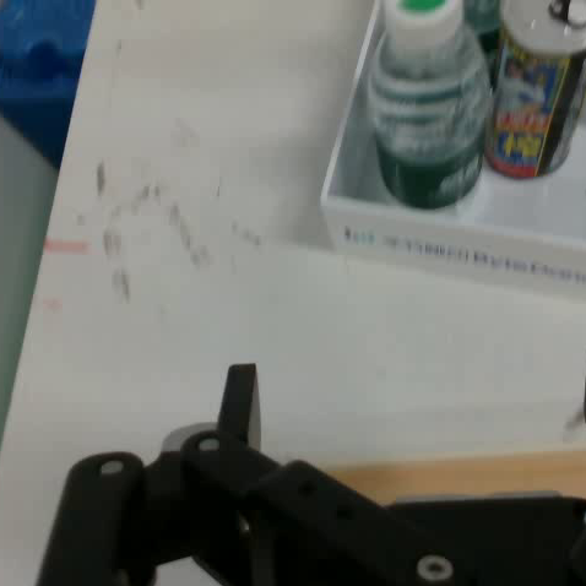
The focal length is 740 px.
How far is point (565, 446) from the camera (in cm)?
42.1
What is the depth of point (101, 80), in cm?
54.3
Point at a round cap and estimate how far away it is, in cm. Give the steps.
Pixel: (418, 25)
Edges: (386, 29), (457, 29)
Size in the image = 457 - 386 = 71 px
Actual size ≈ 3.0 cm
Distance from the camera = focal length · actual size / size in the image = 740 · 3.0 / 71 = 31.3 cm
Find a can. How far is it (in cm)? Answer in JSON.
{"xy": [549, 39], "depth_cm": 34.3}
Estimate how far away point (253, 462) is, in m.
0.127
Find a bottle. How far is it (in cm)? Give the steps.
Pixel: (429, 92)
Edges: (368, 104), (489, 104)
Size in the image = 489 - 368 = 121 px
Actual size ≈ 6.1 cm
Distance from the camera = focal length · actual size / size in the image = 740 · 6.1 / 121 = 37.3 cm
